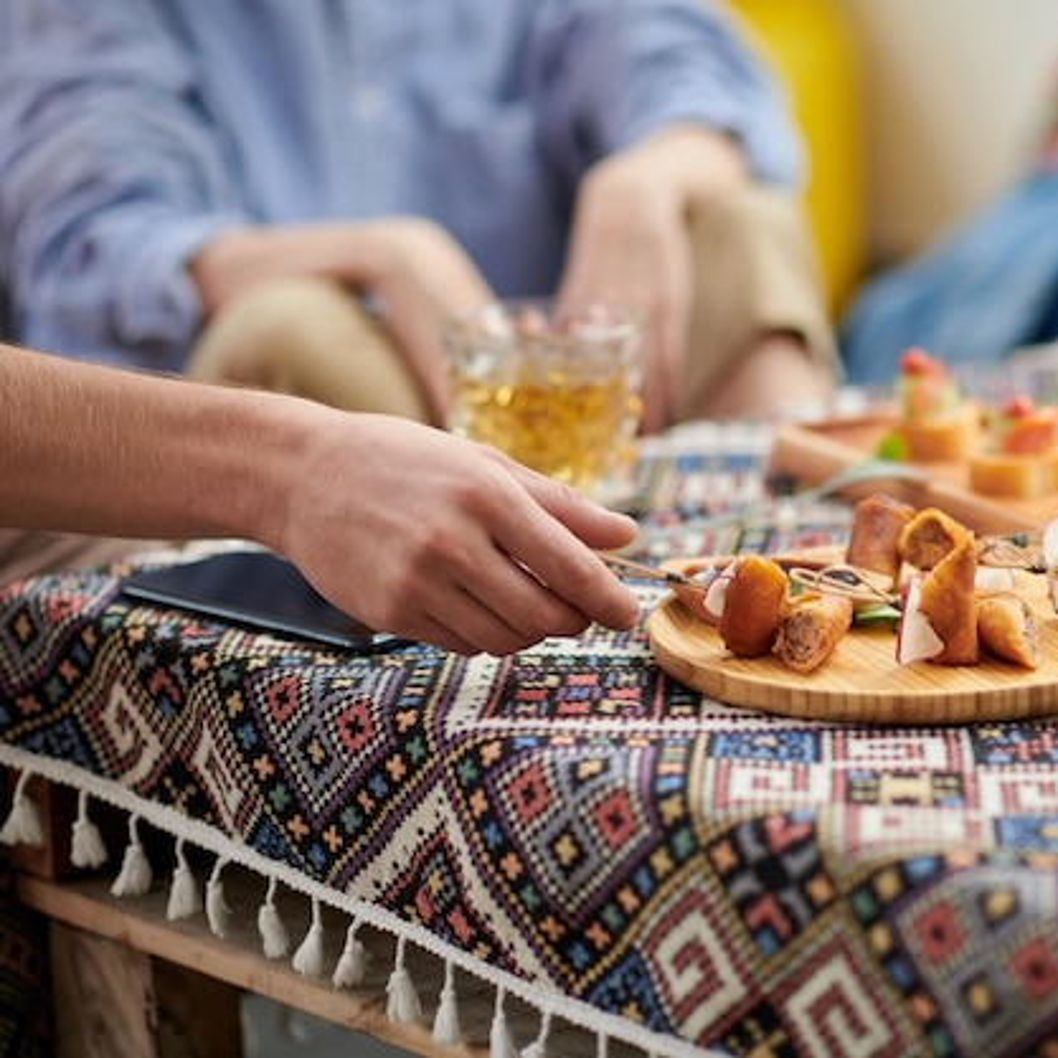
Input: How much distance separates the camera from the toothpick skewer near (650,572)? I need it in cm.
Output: 158 cm from the camera.
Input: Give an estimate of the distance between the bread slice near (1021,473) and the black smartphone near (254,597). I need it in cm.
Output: roughly 45 cm
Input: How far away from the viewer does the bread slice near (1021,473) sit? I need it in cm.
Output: Depth: 185 cm.
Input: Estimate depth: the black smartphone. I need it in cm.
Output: About 168 cm from the camera.
